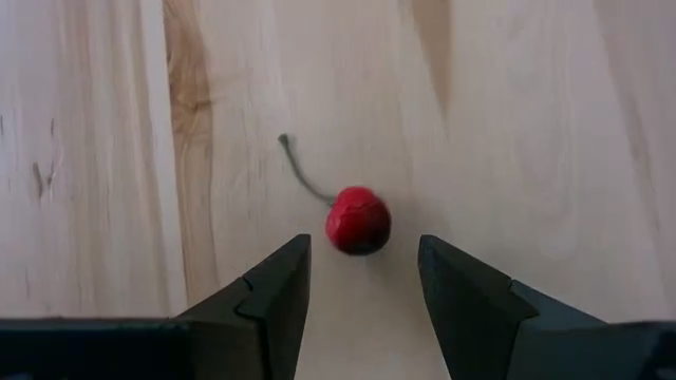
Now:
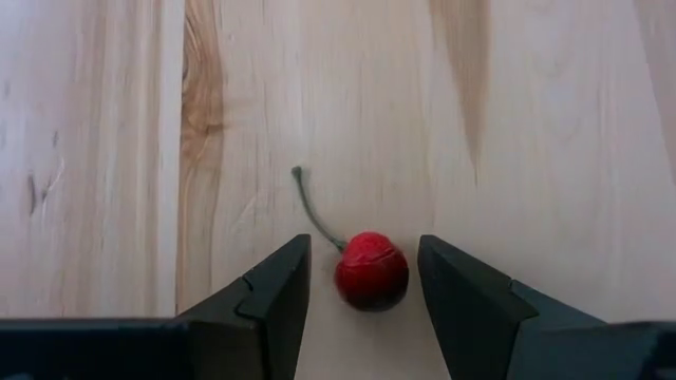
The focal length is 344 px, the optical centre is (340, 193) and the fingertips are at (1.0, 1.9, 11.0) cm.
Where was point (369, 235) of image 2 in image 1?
[354, 189]
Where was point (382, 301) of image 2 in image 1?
[368, 245]
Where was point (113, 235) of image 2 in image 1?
[118, 209]
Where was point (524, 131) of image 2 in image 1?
[488, 86]
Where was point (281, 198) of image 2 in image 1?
[271, 163]
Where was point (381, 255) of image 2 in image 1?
[365, 203]
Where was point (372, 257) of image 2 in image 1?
[357, 206]
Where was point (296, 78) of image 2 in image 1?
[274, 52]
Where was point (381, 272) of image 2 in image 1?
[366, 220]
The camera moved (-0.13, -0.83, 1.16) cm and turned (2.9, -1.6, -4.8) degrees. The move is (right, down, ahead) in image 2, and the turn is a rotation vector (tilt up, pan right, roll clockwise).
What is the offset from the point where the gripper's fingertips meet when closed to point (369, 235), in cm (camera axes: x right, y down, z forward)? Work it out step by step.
Match in image 1: (354, 189)
Lens distortion: small
With the camera's turn undone = (354, 189) rotated by (-2.9, 1.6, 4.8) degrees = (363, 208)
Parallax in y = 208 - 235 = -27 px
Pixels from centre = 208 - 193 = 15 px
Depth = (focal length * move down - pixels from centre * move ahead) / parallax = (344 * (-0.83) - 15 * 1.16) / (-27) = (-285.52 - 17.4) / (-27) = -302.92 / (-27) = 11.2 cm
Right of the camera = (x - centre x) * depth / focal length = (369 - 340) * 11.2 / 344 = 0.9 cm
Down from the camera = (y - centre y) * depth / focal length = (235 - 193) * 11.2 / 344 = 1.4 cm
From the fingertips = (right, down, depth) - fingertips = (0.9, 1.4, 11.2) - (1.0, 1.9, 11.0) = (-0.1, -0.5, 0.2) cm
Between the fingers? yes
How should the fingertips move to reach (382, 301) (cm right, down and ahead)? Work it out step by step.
Match in image 1: (368, 245)
Lens distortion: small
With the camera's turn undone = (368, 245) rotated by (-2.9, 1.6, 4.8) degrees = (373, 266)
Parallax in y = 266 - 301 = -35 px
Pixels from centre = 266 - 193 = 73 px
Depth = (focal length * move down - pixels from centre * move ahead) / parallax = (344 * (-0.83) - 73 * 1.16) / (-35) = (-285.52 - 84.68) / (-35) = -370.2 / (-35) = 10.6 cm
Right of the camera = (x - centre x) * depth / focal length = (382 - 340) * 10.6 / 344 = 1.3 cm
Down from the camera = (y - centre y) * depth / focal length = (301 - 193) * 10.6 / 344 = 3.3 cm
From the fingertips = (right, down, depth) - fingertips = (1.3, 3.3, 10.6) - (1.0, 1.9, 11.0) = (0.3, 1.4, -0.4) cm
Between the fingers? maybe
